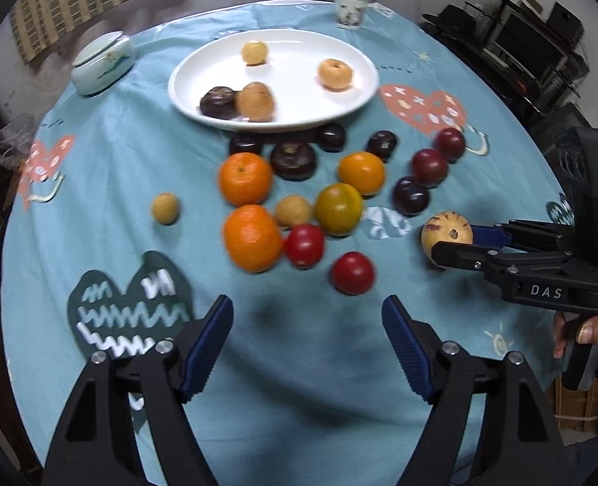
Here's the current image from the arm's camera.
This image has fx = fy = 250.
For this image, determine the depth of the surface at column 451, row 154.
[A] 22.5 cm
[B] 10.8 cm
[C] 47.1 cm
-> A
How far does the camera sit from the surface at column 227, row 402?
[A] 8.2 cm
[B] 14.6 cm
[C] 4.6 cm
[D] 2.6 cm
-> B
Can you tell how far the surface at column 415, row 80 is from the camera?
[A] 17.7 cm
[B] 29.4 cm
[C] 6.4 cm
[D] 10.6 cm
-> B
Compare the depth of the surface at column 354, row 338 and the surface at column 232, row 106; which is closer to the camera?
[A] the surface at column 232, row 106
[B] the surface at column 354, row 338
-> B
